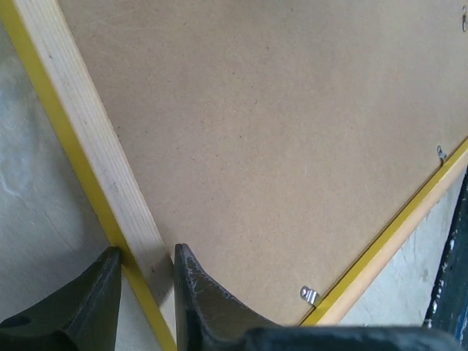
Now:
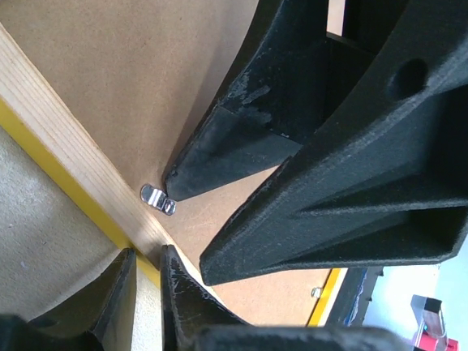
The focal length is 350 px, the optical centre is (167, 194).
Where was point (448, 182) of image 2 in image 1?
out of view
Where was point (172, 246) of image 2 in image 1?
moved
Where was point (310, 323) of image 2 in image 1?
on the gripper
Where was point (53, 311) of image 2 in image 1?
on the gripper
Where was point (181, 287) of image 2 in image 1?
on the gripper
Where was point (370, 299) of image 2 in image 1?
out of view
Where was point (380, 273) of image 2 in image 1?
out of view
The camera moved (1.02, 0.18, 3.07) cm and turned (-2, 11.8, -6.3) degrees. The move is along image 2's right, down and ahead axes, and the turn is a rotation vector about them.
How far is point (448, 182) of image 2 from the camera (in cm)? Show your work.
Match in image 1: out of view, so can't triangulate
Estimated depth ~ 9.7 cm
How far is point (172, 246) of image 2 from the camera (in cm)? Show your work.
Match in image 1: it moved, so can't triangulate
Estimated depth ~ 14.0 cm
